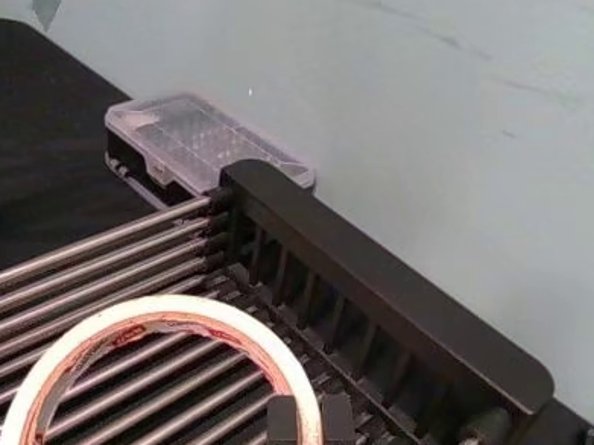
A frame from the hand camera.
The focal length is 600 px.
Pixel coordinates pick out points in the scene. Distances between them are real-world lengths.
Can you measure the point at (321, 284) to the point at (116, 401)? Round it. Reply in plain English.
I'd say 12 cm.
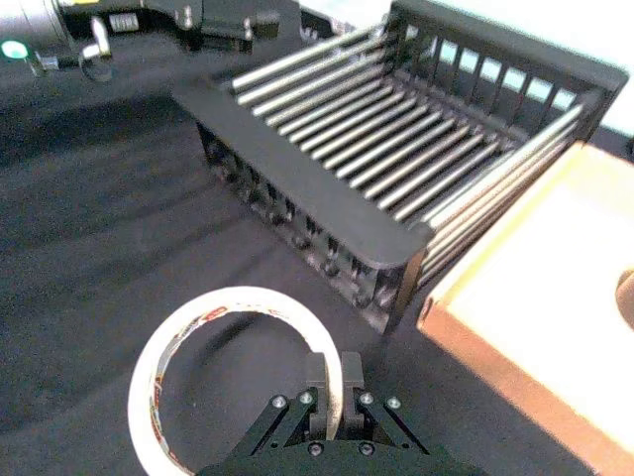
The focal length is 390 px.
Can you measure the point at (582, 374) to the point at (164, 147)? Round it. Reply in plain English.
I'd say 38 cm.
